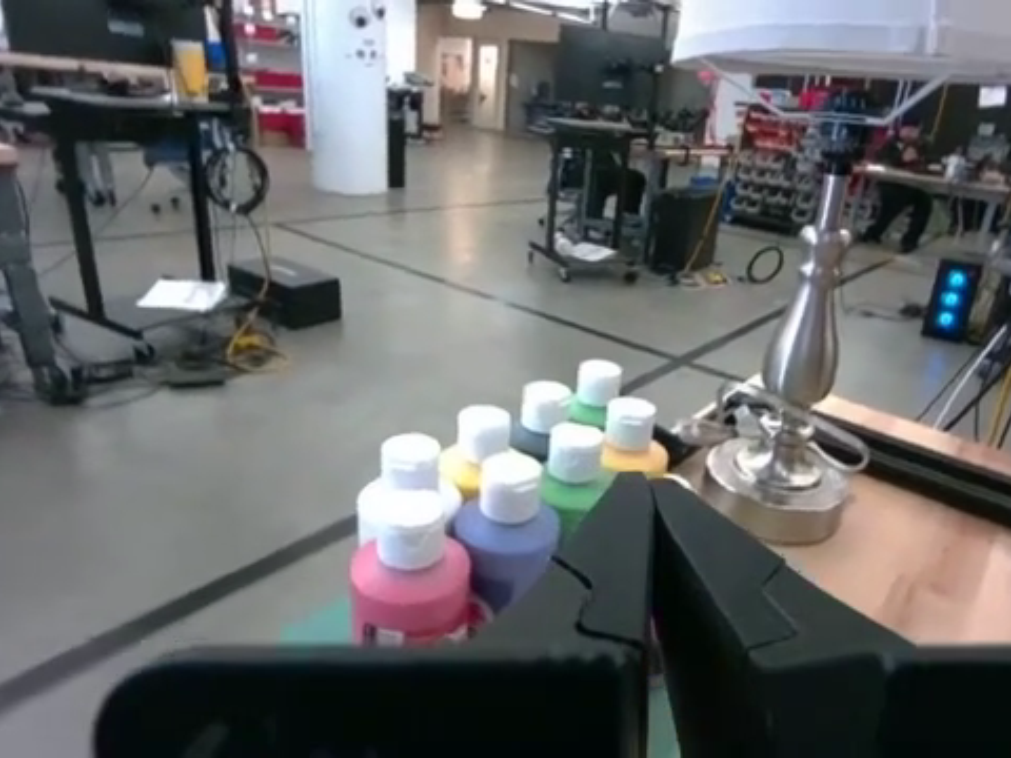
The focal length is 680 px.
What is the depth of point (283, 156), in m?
6.651
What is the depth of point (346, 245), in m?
4.719
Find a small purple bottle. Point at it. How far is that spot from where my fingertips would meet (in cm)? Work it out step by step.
Where the fingertips would meet: pixel (648, 504), depth ~ 11.0 cm
Small purple bottle: pixel (506, 527), depth ~ 31.8 cm
Ahead = object depth - fingertip depth = 31.8 - 11.0 = 20.8 cm
Right of the fingertips ~ -4.7 cm
Down from the fingertips ~ 4.7 cm
Total distance = sqrt(ahead**2 + right**2 + down**2) = sqrt(20.8**2 + (-4.7)**2 + 4.7**2) = 21.8 cm
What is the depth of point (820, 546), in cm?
57.9
